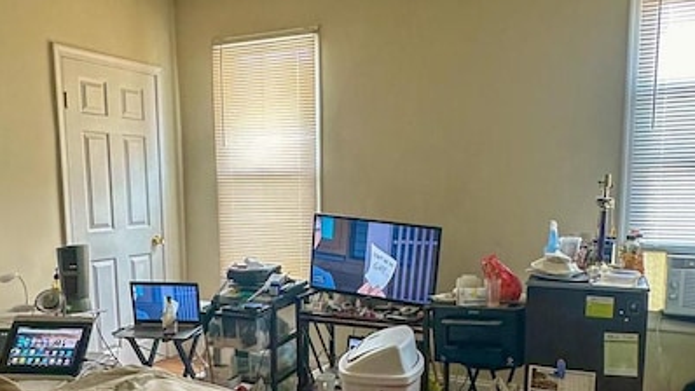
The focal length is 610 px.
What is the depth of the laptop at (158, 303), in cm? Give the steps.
Edges: (131, 304), (201, 304)
Physical span ≈ 37.1 cm
Apparent span = 201 - 131 = 70 px
Depth = focal length * physical span / apparent span = 610 * 37.1 / 70 = 323.3 cm
